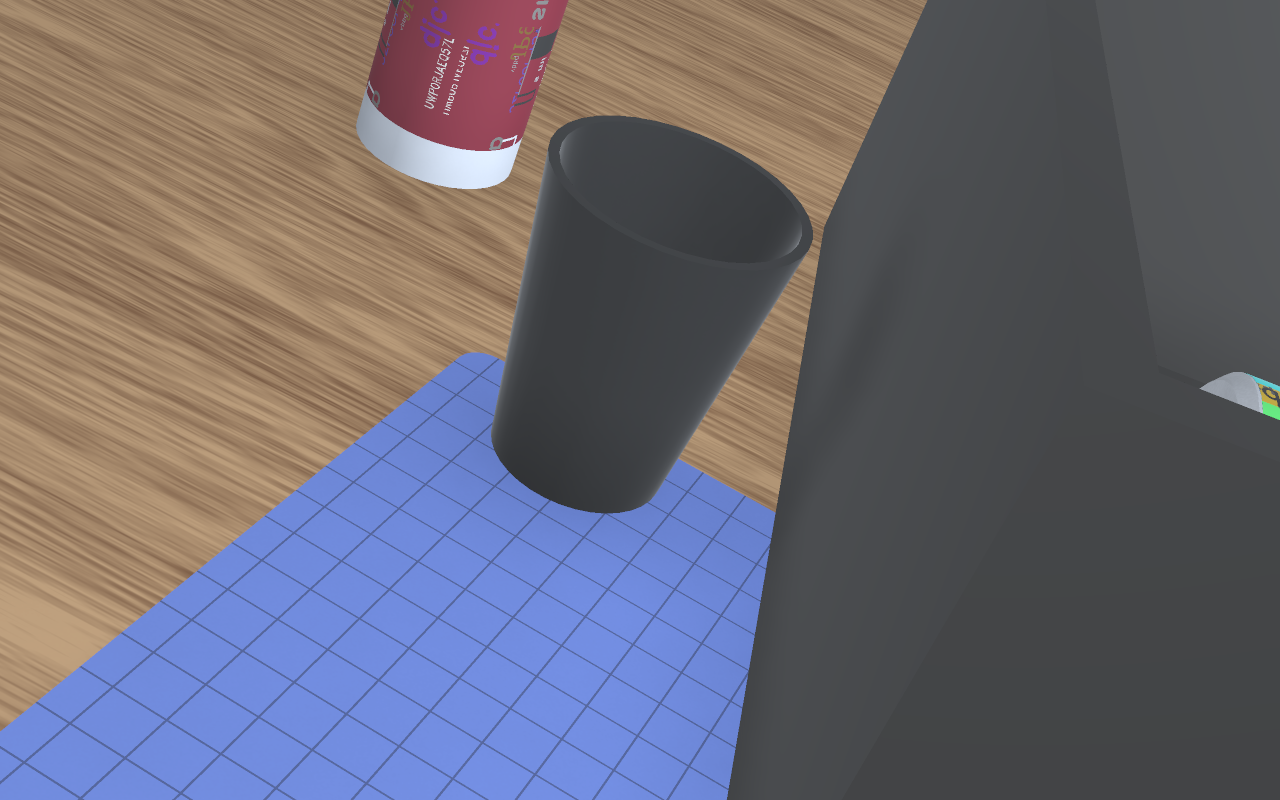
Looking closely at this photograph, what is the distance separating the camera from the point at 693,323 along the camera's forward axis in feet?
1.42

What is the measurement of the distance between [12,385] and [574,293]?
5.56 inches

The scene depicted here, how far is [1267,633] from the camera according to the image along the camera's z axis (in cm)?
26.7

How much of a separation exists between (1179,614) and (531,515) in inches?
8.90

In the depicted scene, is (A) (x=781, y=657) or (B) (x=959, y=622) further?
(A) (x=781, y=657)

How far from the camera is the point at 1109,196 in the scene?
311 mm

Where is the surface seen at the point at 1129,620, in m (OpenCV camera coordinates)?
(0.074, 0.034, 0.270)

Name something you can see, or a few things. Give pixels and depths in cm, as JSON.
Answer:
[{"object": "cup", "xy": [635, 304], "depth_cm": 42.8}]

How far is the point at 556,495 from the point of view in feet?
1.55

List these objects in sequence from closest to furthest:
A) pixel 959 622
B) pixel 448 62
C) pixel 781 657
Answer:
1. pixel 959 622
2. pixel 781 657
3. pixel 448 62

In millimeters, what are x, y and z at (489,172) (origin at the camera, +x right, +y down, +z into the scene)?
(-51, -77, 597)

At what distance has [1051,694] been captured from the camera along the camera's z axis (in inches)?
11.00

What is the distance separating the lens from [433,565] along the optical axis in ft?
1.43

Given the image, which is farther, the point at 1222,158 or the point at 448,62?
the point at 1222,158

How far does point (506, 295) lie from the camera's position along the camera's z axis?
1.803 feet

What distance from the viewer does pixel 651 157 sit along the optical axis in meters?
0.48

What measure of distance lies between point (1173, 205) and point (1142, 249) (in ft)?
0.06

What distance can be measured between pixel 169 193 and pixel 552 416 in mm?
155
